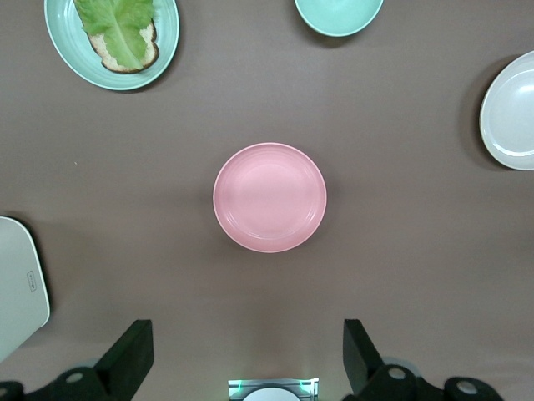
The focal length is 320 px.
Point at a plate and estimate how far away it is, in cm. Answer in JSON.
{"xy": [269, 191], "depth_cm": 58.4}
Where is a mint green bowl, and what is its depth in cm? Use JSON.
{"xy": [332, 17], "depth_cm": 49.8}
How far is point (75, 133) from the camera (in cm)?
55.1
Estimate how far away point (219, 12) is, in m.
0.509
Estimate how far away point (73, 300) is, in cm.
63.5
